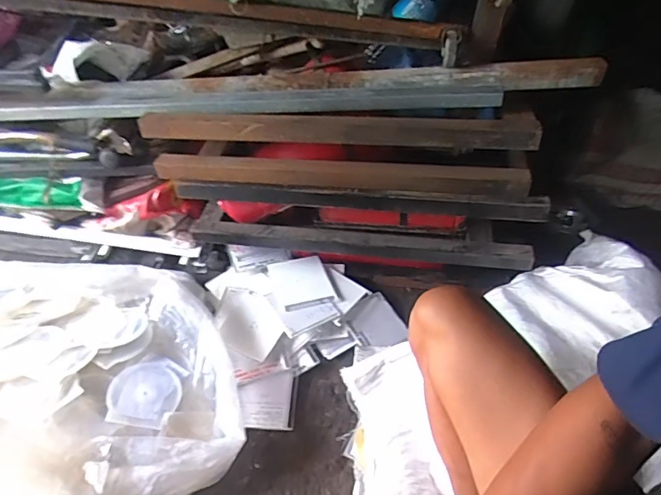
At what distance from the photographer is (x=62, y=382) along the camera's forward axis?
79.8cm

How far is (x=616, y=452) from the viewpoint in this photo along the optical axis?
0.422 metres

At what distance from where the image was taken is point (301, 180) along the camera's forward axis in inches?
35.42

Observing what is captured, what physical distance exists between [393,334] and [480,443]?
52.0cm

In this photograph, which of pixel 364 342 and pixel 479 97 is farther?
pixel 364 342

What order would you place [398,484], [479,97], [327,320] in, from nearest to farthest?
[398,484] < [479,97] < [327,320]

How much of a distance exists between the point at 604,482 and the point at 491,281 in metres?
0.678

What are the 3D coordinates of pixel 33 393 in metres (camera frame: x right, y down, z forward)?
(-0.484, 0.238, 0.777)

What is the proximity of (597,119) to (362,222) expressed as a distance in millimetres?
757

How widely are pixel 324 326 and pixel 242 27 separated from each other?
61.0 centimetres

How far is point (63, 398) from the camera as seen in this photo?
0.780 metres

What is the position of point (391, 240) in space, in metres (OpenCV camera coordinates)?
(0.123, -0.014, 0.961)

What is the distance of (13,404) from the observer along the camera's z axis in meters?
0.757

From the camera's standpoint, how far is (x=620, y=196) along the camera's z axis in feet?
4.187

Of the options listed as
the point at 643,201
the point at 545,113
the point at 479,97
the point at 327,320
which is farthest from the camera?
the point at 643,201

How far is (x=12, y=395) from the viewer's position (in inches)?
30.50

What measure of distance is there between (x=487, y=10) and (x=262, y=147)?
0.456m

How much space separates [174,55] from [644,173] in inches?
49.71

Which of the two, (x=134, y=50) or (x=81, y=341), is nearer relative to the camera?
(x=81, y=341)

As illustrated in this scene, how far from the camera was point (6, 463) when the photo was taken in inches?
26.77

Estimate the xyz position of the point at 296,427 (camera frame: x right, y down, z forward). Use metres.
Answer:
(-0.063, 0.340, 0.899)

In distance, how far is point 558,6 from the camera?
1072mm
